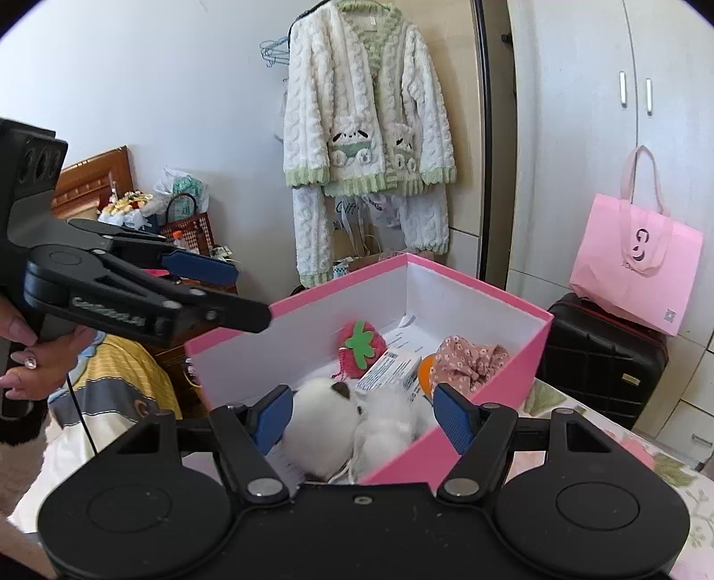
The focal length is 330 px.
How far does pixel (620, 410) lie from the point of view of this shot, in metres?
Approx. 0.598 metres.
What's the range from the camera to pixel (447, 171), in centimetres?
Approx. 96.9 centimetres.
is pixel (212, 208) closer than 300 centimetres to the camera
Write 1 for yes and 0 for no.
1
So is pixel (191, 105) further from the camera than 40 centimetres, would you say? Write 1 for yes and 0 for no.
1
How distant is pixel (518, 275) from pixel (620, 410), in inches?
Approx. 20.6 inches.
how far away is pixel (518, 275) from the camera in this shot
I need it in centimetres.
Approx. 95.8 centimetres.
